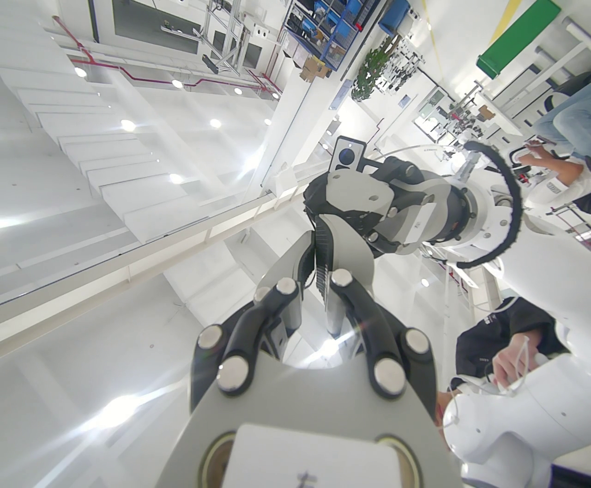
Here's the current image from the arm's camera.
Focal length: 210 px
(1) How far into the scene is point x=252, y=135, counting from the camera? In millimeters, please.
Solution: Estimated at 5582 millimeters.
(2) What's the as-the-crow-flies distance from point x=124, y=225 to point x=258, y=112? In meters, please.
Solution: Roughly 4.434 meters.
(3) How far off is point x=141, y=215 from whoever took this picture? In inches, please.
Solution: 141.9 inches.
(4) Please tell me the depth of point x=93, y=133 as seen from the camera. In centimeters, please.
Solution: Its depth is about 340.0 centimeters.
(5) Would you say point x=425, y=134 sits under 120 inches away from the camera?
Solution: no
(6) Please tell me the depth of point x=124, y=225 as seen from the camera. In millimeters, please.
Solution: Looks like 3615 millimeters.
